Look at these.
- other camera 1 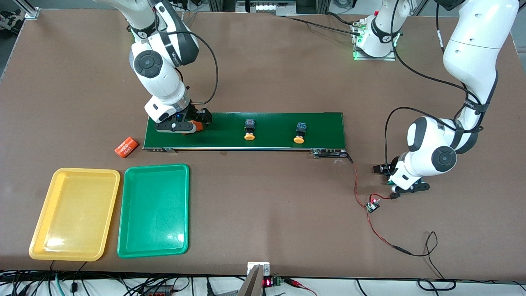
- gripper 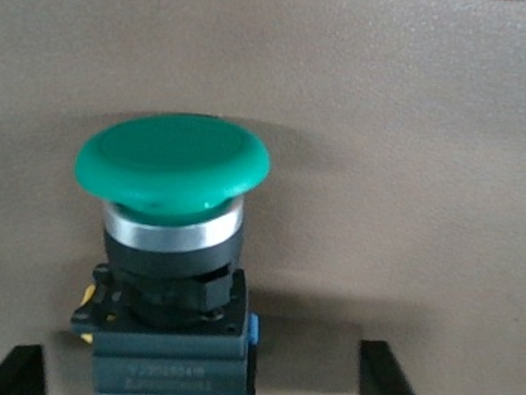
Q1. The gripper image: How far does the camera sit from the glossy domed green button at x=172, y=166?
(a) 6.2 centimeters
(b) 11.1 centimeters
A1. b

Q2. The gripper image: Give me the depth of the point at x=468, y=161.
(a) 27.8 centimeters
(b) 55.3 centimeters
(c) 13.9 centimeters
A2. c

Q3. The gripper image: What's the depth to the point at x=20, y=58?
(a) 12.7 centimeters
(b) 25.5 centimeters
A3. a

